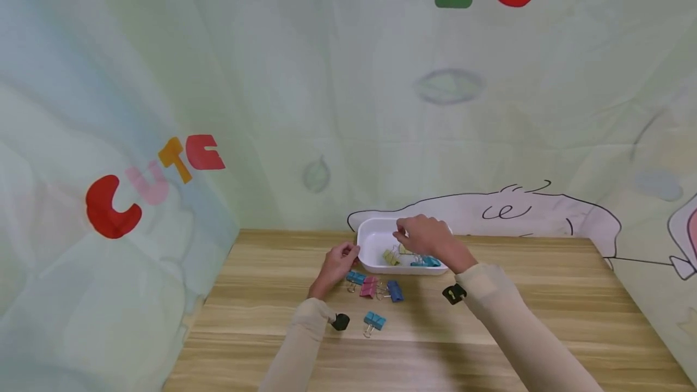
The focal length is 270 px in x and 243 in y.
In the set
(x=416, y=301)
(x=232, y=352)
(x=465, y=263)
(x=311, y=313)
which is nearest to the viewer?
(x=465, y=263)

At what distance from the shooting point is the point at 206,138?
1.797ft

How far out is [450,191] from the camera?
643mm

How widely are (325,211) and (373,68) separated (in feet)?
1.33

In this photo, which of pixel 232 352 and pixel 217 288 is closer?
pixel 232 352

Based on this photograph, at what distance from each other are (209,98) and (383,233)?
507 mm

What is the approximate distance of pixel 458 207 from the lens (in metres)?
0.69

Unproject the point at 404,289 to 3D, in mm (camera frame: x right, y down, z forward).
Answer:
(109, 248, 640)

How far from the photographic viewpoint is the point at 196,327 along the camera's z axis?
1.910ft

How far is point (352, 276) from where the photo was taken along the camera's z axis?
64.9 cm

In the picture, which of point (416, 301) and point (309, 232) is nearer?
point (416, 301)

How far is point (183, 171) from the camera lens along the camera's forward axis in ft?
1.74

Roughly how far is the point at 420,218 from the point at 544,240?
0.46m

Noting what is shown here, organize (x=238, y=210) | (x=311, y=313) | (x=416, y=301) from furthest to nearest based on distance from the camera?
1. (x=238, y=210)
2. (x=416, y=301)
3. (x=311, y=313)

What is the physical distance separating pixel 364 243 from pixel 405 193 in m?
0.19

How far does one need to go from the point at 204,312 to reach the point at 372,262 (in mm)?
408

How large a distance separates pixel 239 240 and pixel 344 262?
0.34 metres

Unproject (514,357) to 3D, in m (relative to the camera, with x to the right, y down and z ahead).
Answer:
(0.214, 0.247, 0.366)

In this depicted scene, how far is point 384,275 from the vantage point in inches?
25.89

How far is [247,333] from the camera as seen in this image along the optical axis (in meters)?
0.59

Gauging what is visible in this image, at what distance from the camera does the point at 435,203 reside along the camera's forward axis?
684 millimetres

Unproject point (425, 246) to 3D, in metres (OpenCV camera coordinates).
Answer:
(0.115, 0.096, 0.458)

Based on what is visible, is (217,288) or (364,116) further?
(217,288)
